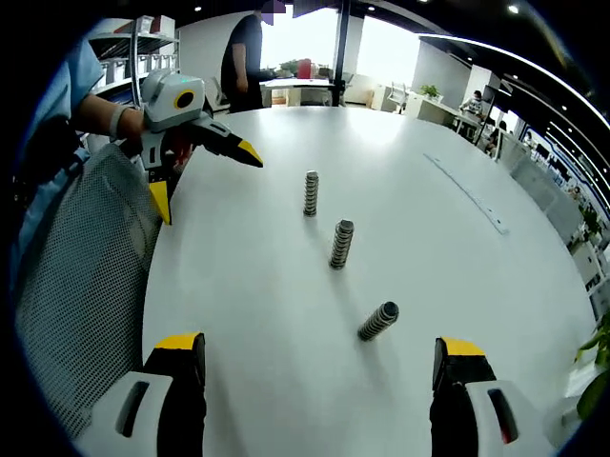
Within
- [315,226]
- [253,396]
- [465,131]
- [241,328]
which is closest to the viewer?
[253,396]

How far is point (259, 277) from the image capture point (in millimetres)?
195

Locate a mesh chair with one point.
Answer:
[77, 276]

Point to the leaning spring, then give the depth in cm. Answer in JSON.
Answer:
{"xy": [378, 321], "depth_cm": 12.9}

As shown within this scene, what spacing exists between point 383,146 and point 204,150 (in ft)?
1.406

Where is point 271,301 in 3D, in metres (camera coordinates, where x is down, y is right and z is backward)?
(0.055, -0.040, -0.180)

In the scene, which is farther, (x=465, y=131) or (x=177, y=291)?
(x=465, y=131)

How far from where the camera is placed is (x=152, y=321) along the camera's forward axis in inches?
5.78

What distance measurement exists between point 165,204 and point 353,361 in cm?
23.3

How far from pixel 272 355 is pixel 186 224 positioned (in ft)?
0.661

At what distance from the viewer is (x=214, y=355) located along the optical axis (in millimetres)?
140

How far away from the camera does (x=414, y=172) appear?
36.5cm

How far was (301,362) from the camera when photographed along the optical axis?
14.5 centimetres

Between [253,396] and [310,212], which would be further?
[310,212]

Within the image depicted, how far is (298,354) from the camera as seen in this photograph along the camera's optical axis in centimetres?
15.0

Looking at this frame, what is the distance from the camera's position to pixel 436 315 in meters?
0.175

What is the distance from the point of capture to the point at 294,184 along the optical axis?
0.299m

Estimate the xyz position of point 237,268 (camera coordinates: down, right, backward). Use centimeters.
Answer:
(2.7, -7.9, -20.0)

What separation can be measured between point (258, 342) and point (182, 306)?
0.088 metres
